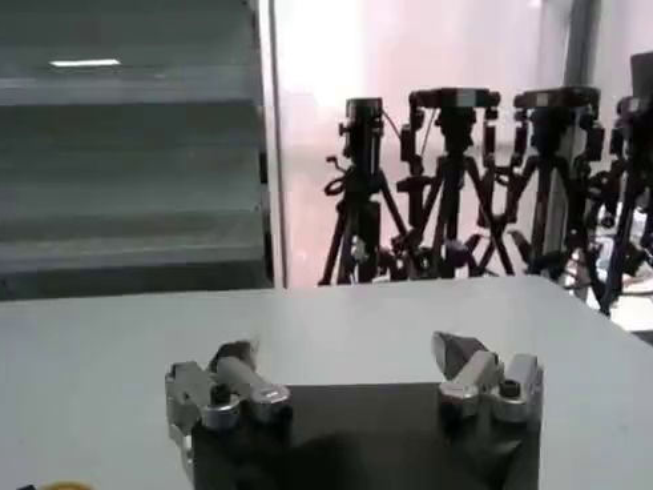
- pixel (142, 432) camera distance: 13.2 inches
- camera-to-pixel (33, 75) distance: 50.7 inches
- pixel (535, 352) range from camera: 16.9 inches
